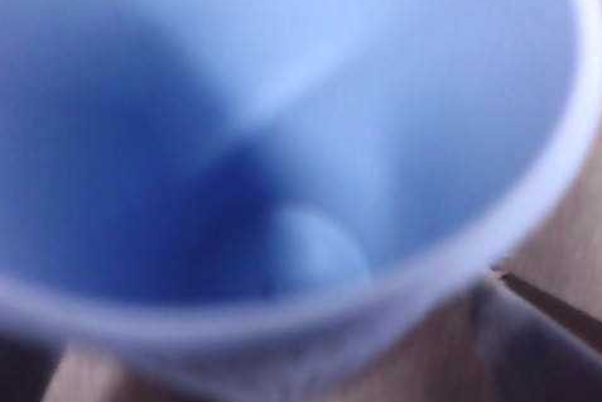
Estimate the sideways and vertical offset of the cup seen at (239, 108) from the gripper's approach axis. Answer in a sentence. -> The alignment correction needed for the cup seen at (239, 108) in the gripper's own frame is 0.8 cm to the left and 3.5 cm up.
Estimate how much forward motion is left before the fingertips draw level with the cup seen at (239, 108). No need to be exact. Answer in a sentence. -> The axial distance from the jaws to the cup seen at (239, 108) is 1 centimetre.
